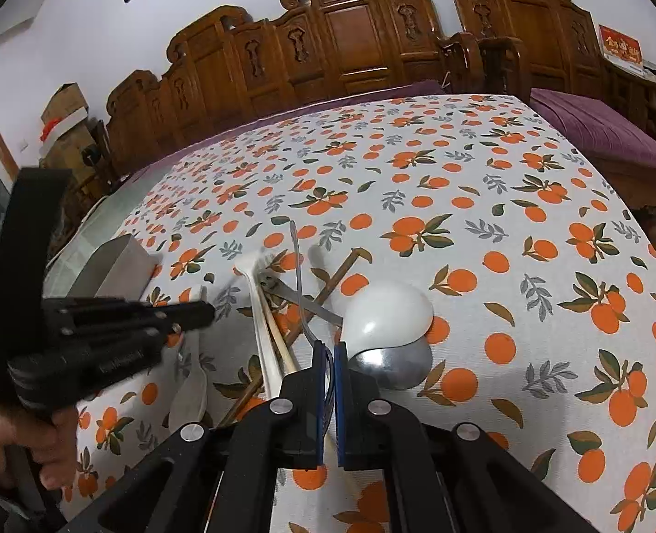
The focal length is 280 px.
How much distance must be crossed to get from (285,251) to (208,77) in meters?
1.405

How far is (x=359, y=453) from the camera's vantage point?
62 millimetres

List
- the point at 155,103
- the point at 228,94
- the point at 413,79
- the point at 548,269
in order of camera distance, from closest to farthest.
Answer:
the point at 548,269 → the point at 413,79 → the point at 228,94 → the point at 155,103

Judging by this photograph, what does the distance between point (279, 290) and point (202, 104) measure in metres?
1.461

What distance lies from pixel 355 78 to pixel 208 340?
3.867 feet

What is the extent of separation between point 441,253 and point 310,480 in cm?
18.1

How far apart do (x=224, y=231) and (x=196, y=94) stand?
4.444 ft

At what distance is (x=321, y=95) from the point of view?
1.078m

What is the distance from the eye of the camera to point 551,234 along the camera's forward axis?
0.184m

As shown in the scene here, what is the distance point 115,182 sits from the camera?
1537 mm

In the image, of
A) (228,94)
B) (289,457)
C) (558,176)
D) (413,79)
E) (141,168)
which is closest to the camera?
(289,457)

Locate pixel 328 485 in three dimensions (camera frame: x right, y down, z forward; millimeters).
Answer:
(0, 117, 119)

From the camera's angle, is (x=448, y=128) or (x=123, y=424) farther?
(x=448, y=128)

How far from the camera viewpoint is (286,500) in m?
0.117

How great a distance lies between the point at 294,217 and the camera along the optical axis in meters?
0.295

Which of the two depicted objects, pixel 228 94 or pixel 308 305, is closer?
pixel 308 305

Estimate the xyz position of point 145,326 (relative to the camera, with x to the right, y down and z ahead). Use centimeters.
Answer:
(-10.1, 3.2, 13.2)

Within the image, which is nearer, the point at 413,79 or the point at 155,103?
the point at 413,79

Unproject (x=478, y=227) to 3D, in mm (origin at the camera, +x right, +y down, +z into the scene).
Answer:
(126, -34, 214)

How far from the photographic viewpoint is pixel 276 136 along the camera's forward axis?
521mm

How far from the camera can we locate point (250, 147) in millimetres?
526

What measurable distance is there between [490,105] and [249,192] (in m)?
0.451

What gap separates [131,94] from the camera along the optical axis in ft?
4.021
